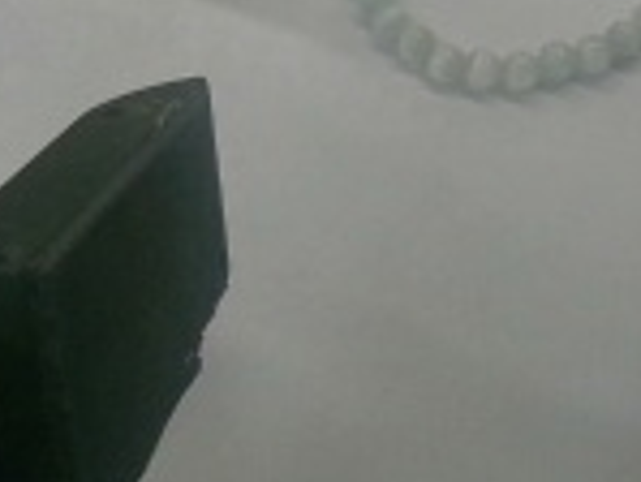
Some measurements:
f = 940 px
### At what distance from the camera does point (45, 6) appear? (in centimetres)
15.5

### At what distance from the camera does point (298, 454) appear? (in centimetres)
11.7

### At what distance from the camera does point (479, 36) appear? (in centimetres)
14.2

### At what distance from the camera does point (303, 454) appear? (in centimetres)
11.6

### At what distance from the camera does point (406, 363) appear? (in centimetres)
12.0

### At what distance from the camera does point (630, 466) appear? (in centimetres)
10.9

